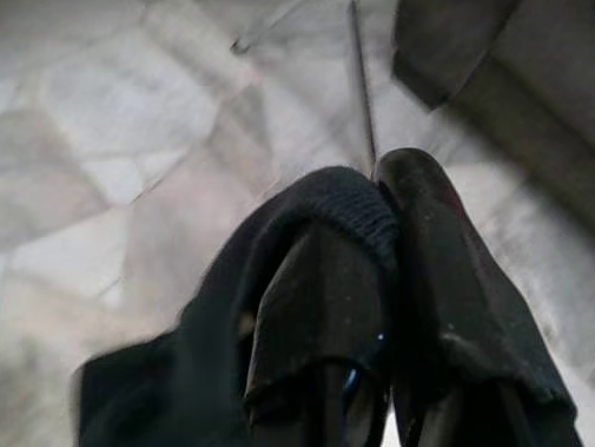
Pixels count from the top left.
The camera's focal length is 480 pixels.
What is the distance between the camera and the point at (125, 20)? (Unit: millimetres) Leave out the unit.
945
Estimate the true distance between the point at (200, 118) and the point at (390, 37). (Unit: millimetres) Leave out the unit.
472
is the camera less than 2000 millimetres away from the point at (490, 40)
Yes
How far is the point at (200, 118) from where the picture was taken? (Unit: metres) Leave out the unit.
0.87
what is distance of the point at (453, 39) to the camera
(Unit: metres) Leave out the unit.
0.80
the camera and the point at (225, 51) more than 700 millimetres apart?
Yes
